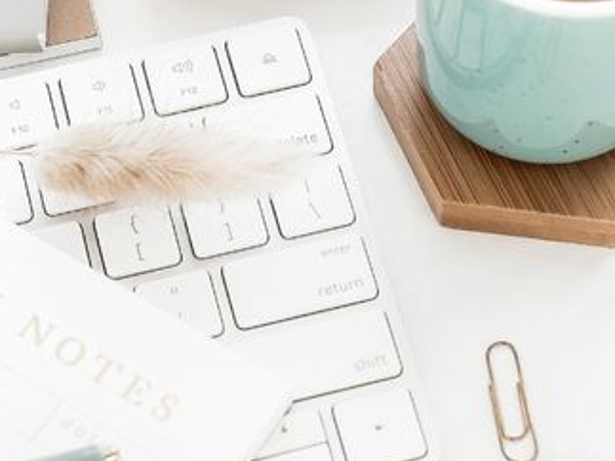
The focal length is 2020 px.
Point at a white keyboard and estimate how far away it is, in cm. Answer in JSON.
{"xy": [216, 248], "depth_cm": 43.8}
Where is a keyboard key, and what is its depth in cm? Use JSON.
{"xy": [328, 353], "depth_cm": 42.9}
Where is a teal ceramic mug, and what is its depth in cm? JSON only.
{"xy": [535, 37], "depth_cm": 39.2}
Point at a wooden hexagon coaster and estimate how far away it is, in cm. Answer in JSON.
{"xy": [532, 185], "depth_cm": 43.8}
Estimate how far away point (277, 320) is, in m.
0.431
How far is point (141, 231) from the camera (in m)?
0.440
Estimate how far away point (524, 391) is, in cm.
43.2
